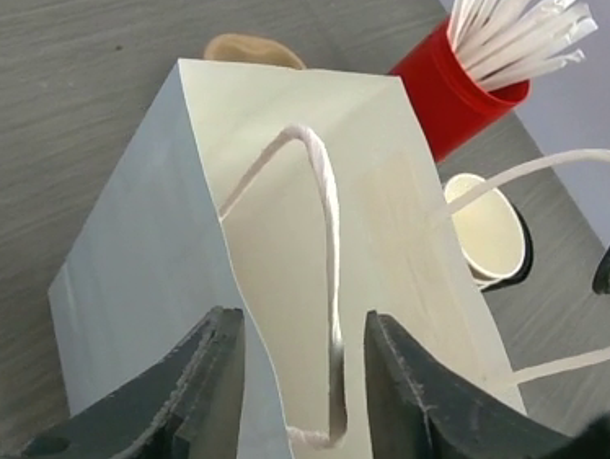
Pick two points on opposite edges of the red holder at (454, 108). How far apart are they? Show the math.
Actual size ≈ 9.6 cm
Edge pixels: (425, 41), (486, 126)
Size in pixels = √((486 - 425)² + (126 - 41)²) = 105 px
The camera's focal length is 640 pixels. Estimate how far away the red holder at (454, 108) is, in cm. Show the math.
Distance from the camera = focal length × actual size / size in pixels = 640 × 9.6 / 105 = 58.5 cm
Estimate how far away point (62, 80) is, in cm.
51.5
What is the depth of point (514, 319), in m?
0.696
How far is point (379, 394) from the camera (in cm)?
11.3
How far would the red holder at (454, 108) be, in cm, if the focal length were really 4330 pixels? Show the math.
Distance from the camera = focal length × actual size / size in pixels = 4330 × 9.6 / 105 = 395.9 cm
